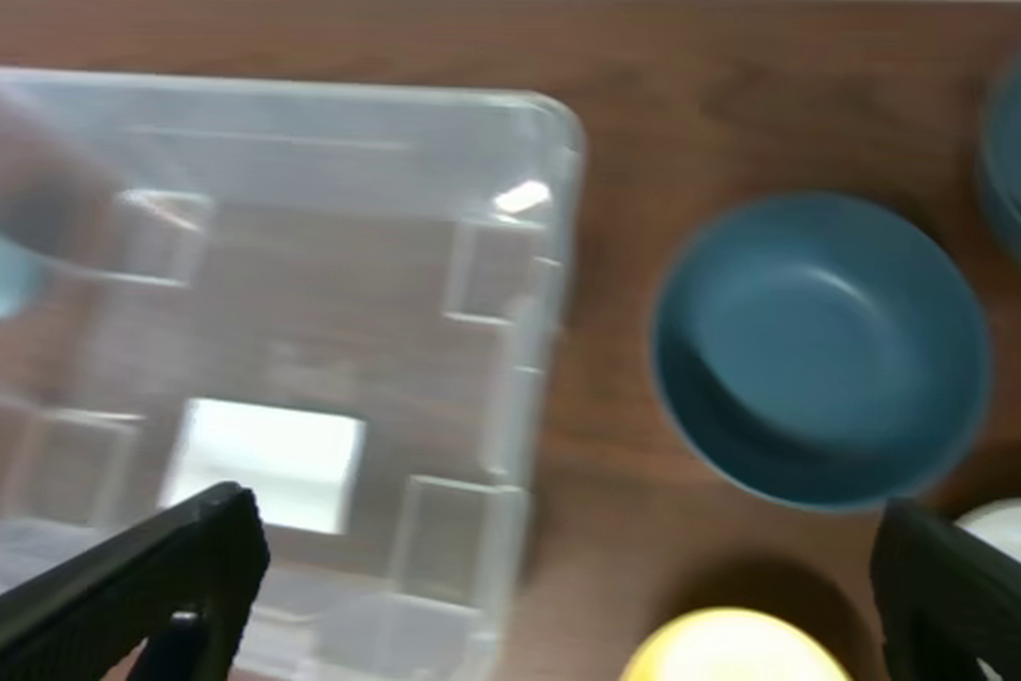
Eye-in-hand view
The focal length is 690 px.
Question: Does the blue-grey bowl at x=822, y=350 measure less than 8 cm from side to side? Answer yes or no.
Answer: No

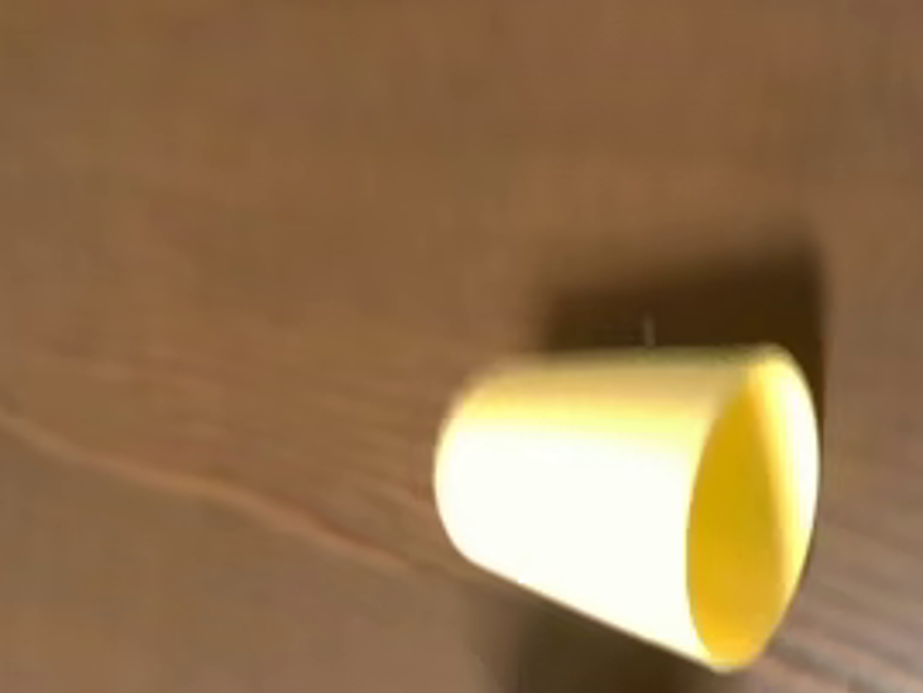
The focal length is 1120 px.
Question: Does the yellow cup measure less than 3 cm from side to side? Answer yes or no.
Answer: No

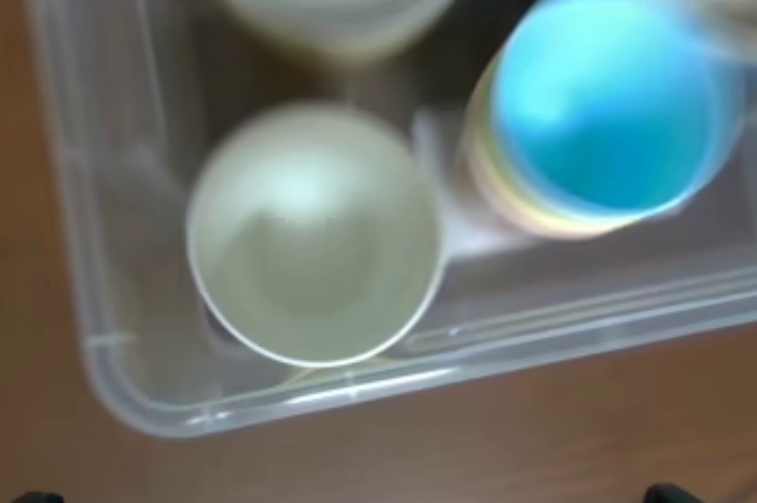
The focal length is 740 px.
Question: Does the white cup at x=313, y=227 measure less than 20 cm from side to side? Answer yes or no.
Answer: Yes

